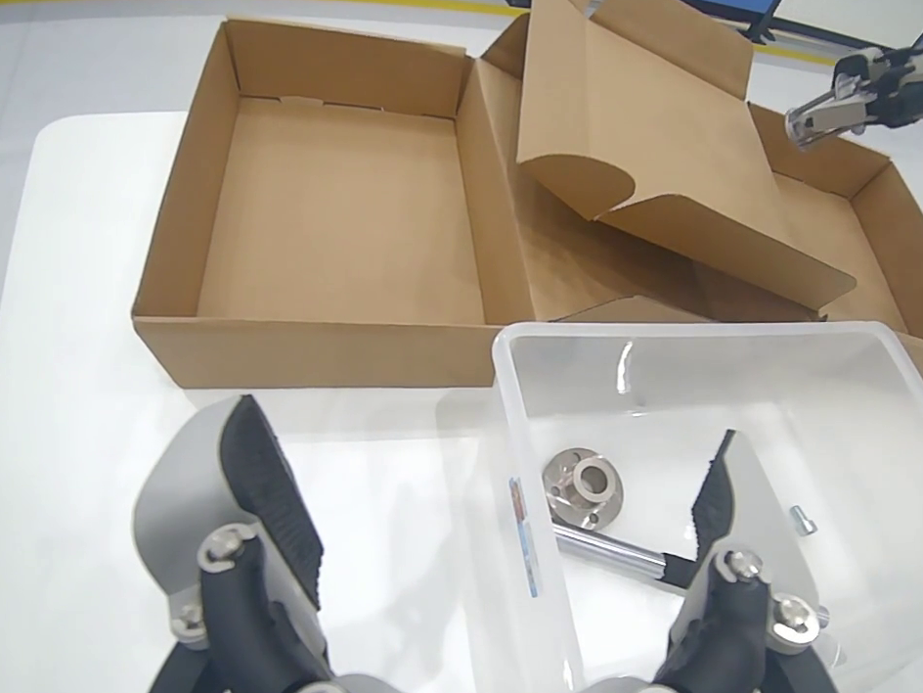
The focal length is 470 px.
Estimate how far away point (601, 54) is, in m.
0.42
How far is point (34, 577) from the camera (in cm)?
24.3
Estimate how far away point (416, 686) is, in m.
0.26
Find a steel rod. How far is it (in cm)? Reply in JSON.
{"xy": [622, 561], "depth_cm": 30.3}
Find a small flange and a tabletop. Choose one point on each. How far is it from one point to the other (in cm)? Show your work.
Small flange: at (583, 483), depth ≈ 31.8 cm
Tabletop: at (74, 283), depth ≈ 31.8 cm
Difference across the image ≈ 38.3 cm
Depth difference = 31.8 - 31.8 = 0.0 cm
Straight-line distance = √(difference across the image² + depth difference²) = √(38.3² + 0.0²) = 38.3 cm
